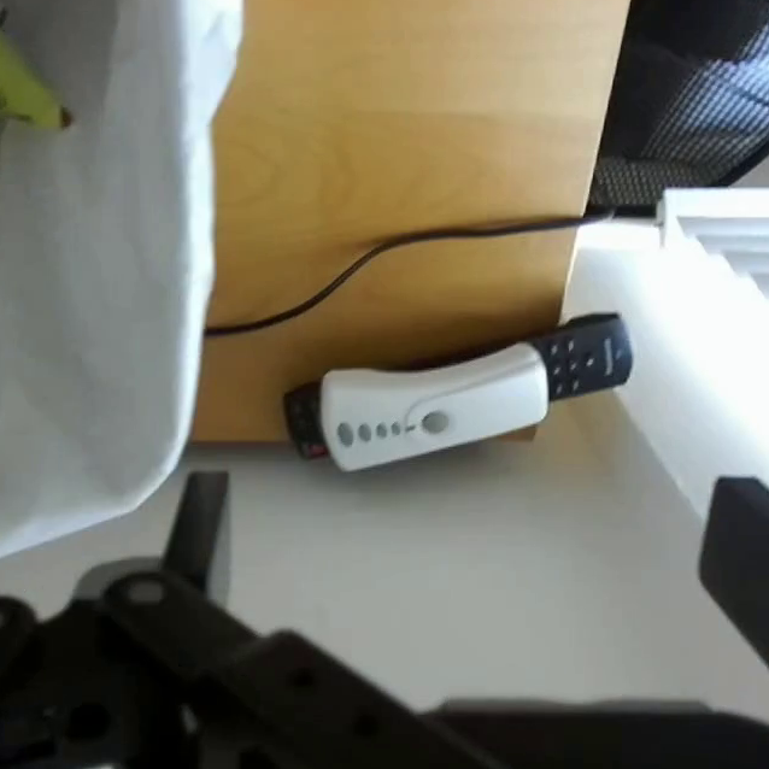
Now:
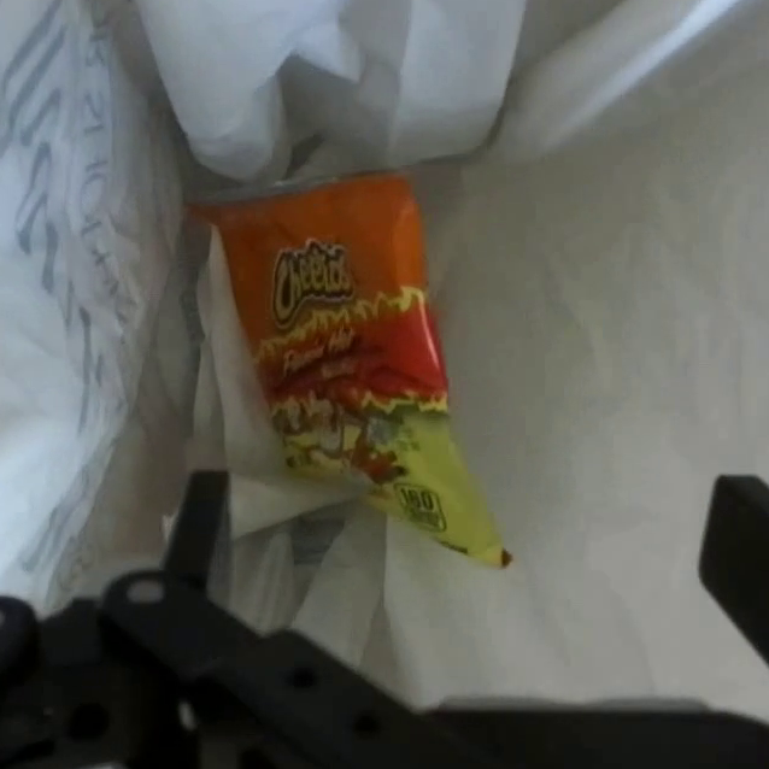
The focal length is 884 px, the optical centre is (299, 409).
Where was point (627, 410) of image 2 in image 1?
out of view
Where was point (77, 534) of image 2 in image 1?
out of view
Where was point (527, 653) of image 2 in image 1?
[74, 195]
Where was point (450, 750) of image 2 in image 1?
on the gripper
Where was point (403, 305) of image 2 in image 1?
out of view
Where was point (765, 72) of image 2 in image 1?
out of view
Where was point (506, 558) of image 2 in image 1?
[70, 117]
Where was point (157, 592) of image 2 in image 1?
on the gripper
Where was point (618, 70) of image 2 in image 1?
out of view
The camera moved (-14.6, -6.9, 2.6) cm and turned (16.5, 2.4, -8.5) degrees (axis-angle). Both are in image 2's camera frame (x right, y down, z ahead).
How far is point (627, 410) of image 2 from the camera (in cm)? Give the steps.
Same point in image 1: out of view, so can't triangulate
Estimated depth ≈ 27.1 cm
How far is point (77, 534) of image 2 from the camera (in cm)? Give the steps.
Same point in image 1: out of view, so can't triangulate
Estimated depth ≈ 26.8 cm
